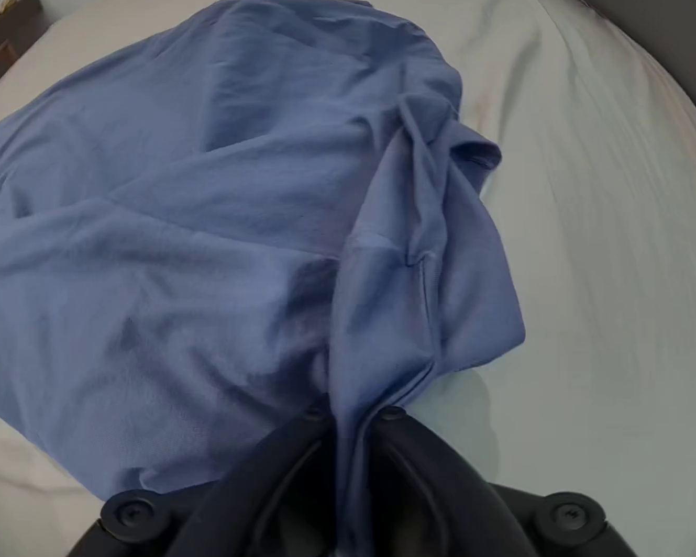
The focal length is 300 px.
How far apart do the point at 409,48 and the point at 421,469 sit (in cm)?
25.1

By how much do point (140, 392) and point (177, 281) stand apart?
0.059m

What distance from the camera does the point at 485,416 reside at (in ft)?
0.397

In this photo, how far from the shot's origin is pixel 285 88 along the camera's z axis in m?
0.167

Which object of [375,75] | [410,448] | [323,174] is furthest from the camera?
[375,75]

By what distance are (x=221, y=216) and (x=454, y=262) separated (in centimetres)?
11.4

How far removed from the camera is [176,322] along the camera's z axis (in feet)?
0.411

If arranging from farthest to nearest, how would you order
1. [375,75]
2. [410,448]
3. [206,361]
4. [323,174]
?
[375,75]
[323,174]
[206,361]
[410,448]

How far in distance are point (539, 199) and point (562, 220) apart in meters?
0.020

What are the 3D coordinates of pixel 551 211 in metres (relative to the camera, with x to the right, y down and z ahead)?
(0.125, -0.041, 0.152)

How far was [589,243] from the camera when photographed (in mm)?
147

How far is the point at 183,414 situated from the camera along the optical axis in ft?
0.374

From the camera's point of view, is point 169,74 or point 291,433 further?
point 169,74

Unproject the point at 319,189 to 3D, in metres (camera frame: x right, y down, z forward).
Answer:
(-0.015, -0.045, 0.145)

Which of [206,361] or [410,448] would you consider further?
[206,361]

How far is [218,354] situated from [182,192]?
0.285 ft

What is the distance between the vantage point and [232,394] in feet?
0.389

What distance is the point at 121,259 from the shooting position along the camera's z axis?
0.444 ft

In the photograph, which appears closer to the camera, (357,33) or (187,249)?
(187,249)

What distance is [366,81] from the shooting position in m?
0.169

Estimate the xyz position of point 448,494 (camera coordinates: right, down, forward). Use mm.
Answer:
(22, 48, 52)

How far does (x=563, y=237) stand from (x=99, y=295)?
272mm

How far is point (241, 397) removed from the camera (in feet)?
0.390
